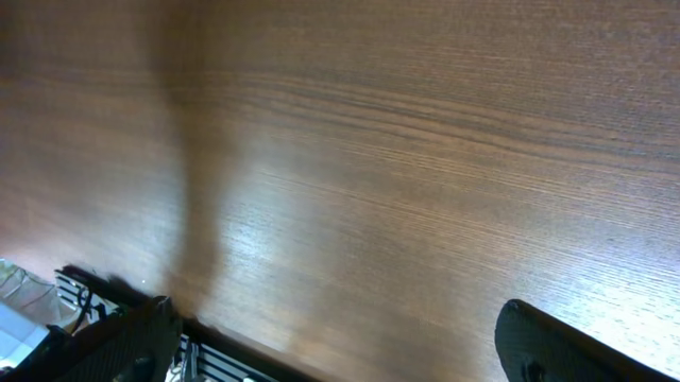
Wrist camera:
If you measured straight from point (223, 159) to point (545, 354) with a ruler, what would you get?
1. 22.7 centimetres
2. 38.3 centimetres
2
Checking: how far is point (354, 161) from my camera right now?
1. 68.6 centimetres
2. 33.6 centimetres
2
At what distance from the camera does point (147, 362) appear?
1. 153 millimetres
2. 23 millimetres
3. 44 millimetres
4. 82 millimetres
4
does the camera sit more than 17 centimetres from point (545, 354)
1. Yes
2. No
2
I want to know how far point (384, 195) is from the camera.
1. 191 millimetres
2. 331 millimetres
2
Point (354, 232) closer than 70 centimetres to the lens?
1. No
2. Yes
2
